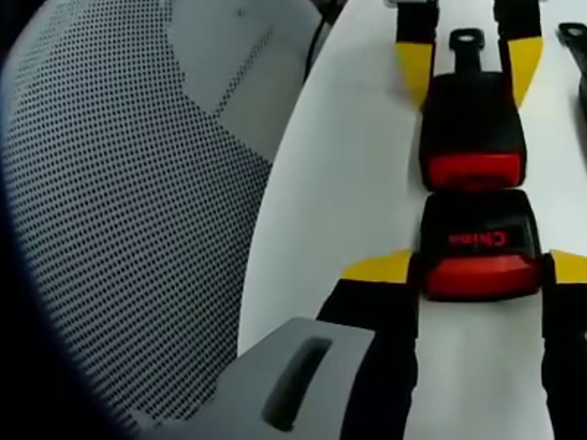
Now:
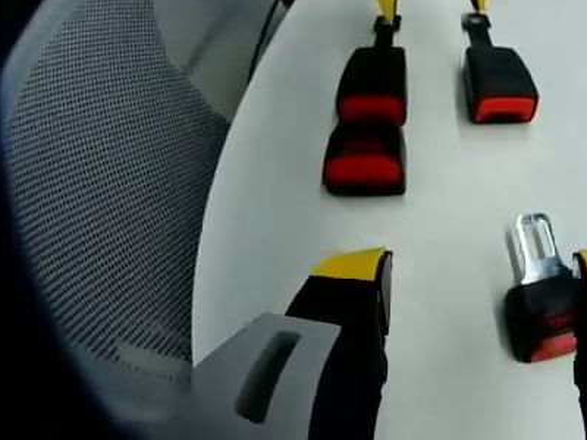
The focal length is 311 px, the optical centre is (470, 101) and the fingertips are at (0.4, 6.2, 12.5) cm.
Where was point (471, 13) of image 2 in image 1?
[566, 24]
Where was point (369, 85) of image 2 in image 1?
[463, 136]
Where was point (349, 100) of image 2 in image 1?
[440, 159]
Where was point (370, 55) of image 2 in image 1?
[455, 86]
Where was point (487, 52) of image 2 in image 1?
out of view
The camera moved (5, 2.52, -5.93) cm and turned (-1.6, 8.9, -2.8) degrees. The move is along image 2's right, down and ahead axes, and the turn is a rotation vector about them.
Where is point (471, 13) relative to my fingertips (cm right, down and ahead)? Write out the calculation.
Match in image 1: (566, 24)
Lens distortion: too large to triangulate
Estimated depth ≈ 33.7 cm
Right of the camera ≈ 0.1 cm
Down from the camera ≈ -9.7 cm
Offset = (right, down, depth) - fingertips = (0.1, -9.7, 33.7) - (0.4, 6.2, 12.5) = (-0.3, -15.9, 21.2) cm
Would the fingertips close on that exact spot? no
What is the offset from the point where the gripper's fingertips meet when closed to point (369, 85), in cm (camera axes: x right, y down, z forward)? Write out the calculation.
Match in image 1: (463, 136)
Lens distortion: too large to triangulate
Estimated depth ≈ 21.0 cm
Right of the camera ≈ -7.1 cm
Down from the camera ≈ -1.1 cm
Offset = (right, down, depth) - fingertips = (-7.1, -1.1, 21.0) - (0.4, 6.2, 12.5) = (-7.5, -7.3, 8.5) cm
Would the fingertips close on that exact spot? no
